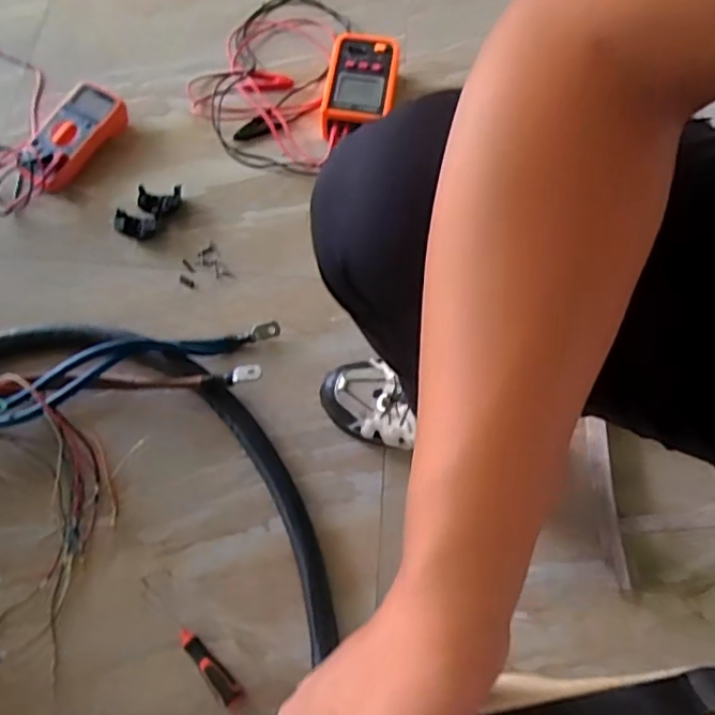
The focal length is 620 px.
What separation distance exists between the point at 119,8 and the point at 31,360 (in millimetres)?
663

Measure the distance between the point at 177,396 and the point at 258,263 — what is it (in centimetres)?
22.4

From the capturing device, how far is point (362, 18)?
3.470 ft

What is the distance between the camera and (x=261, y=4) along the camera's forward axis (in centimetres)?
108.0

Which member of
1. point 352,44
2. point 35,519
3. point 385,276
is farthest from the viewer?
point 352,44

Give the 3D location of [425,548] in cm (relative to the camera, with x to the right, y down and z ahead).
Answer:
(2.4, 6.8, 22.0)

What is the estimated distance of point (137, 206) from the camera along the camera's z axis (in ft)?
2.893

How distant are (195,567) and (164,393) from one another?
21.4cm

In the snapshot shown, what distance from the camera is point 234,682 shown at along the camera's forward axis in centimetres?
65.7

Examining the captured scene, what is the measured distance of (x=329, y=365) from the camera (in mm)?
815

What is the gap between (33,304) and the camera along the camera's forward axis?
2.669 feet

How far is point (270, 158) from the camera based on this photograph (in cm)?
93.2

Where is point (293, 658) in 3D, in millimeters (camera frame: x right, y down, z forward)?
(-70, 330, 674)

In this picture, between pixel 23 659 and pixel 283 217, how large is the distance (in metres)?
0.632

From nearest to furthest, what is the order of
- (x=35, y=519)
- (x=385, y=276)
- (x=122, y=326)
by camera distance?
(x=385, y=276) → (x=35, y=519) → (x=122, y=326)

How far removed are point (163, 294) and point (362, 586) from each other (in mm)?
459

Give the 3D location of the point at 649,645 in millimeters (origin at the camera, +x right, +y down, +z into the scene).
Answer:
(318, 315, 672)

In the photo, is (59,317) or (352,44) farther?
(352,44)

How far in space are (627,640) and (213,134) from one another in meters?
0.878

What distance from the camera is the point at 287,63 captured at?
1018mm

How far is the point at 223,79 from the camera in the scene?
3.297 feet

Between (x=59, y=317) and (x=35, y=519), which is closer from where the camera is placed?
(x=35, y=519)

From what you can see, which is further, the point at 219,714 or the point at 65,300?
the point at 65,300
